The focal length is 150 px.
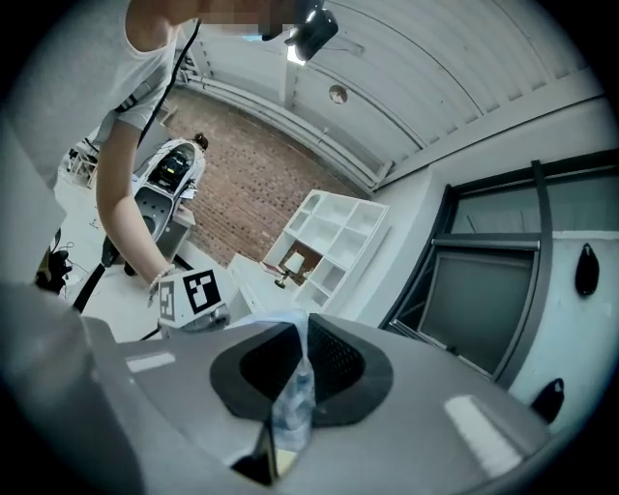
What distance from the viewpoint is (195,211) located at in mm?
1766

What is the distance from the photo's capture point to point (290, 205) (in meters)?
1.98

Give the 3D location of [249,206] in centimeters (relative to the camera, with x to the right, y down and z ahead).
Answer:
(-79.2, -50.7, 189.1)

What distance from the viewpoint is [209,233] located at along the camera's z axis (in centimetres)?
181.3

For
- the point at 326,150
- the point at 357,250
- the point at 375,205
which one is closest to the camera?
the point at 375,205

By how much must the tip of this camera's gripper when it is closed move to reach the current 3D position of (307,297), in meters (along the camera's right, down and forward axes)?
(0.005, 0.450, 1.218)

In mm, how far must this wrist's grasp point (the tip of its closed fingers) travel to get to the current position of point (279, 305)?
1004

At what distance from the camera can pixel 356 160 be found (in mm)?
1674

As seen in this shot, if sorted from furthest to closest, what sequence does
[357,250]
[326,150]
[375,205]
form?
[326,150] > [357,250] > [375,205]

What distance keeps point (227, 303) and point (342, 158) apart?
213.9 centimetres

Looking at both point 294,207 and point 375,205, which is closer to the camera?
point 375,205

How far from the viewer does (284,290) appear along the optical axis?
137.7 cm

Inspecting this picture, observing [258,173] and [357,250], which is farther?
[258,173]

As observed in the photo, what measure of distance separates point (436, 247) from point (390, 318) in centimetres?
71.1

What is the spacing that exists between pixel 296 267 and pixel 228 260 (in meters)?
1.08

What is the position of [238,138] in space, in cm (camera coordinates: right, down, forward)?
(-103.5, -158.1, 181.5)

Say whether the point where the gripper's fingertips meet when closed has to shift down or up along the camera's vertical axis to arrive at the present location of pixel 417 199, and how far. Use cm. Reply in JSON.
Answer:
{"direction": "up", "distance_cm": 45.6}

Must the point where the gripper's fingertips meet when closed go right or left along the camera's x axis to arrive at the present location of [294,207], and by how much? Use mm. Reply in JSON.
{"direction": "left", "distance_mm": 169}

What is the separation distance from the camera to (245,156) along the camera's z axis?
1.85 m

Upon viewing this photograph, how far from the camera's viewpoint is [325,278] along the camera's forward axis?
4.612 feet

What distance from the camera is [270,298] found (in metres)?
1.03

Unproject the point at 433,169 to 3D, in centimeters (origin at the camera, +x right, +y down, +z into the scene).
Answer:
(124.9, -73.1, 109.1)

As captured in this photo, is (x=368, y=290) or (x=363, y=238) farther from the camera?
(x=363, y=238)

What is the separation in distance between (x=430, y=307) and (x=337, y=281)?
0.88 metres

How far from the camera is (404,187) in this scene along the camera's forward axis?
1.44 m

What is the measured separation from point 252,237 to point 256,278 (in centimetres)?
85.1

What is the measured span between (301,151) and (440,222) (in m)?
1.99
